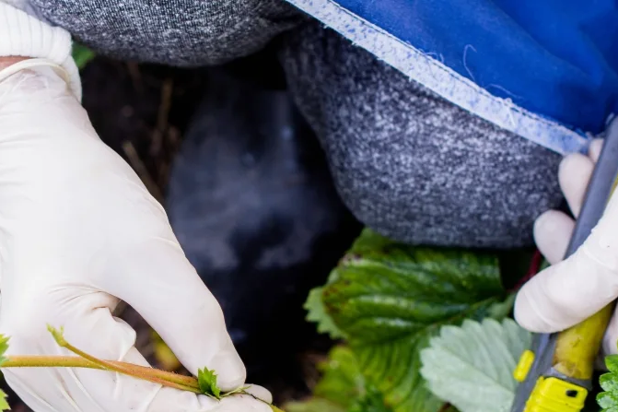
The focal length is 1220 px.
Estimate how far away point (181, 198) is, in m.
0.695
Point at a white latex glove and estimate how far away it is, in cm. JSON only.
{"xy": [93, 270], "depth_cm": 48.7}
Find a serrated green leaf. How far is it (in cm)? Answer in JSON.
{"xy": [405, 311], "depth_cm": 58.2}
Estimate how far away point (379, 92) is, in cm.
53.4
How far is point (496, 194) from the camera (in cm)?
54.6
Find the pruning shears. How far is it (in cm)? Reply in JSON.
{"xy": [568, 348], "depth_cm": 48.9}
